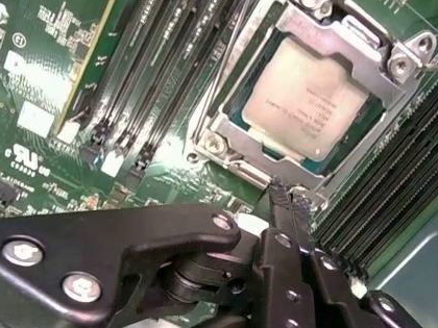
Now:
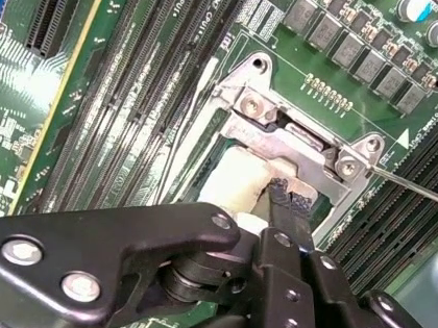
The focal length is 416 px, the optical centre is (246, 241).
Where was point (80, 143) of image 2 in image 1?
[135, 39]
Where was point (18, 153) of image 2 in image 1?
[72, 50]
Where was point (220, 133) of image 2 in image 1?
[275, 27]
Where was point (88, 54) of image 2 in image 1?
out of view
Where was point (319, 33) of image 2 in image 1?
out of view
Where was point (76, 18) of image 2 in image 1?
out of view
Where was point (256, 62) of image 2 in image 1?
out of view
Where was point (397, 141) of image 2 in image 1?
out of view
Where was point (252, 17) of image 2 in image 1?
out of view
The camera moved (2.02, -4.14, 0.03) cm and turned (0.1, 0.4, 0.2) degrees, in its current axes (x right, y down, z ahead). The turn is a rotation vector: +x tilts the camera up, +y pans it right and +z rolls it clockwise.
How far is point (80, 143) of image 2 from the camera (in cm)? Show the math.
In image 1: (135, 39)
Lens distortion: small
Without the rotation = (135, 39) rotated by (-0.1, -0.4, -0.2) degrees = (131, 40)
Disparity in y = 40 - 143 = -103 px
Pixels from centre = 40 - 241 = -201 px
Depth = (focal length · move down - pixels from centre · move ahead) / disparity = (416 · (-4.14) - (-201) · 0.03) / (-103) = (-1722.24 - (-6.03)) / (-103) = -1716.21 / (-103) = 16.7 cm
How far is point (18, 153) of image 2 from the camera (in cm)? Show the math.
In image 1: (72, 50)
Lens distortion: small
Without the rotation = (72, 50) rotated by (-0.1, -0.4, -0.2) degrees = (68, 51)
Disparity in y = 51 - 153 = -102 px
Pixels from centre = 51 - 241 = -190 px
Depth = (focal length · move down - pixels from centre · move ahead) / disparity = (416 · (-4.14) - (-190) · 0.03) / (-102) = (-1722.24 - (-5.7)) / (-102) = -1716.54 / (-102) = 16.8 cm
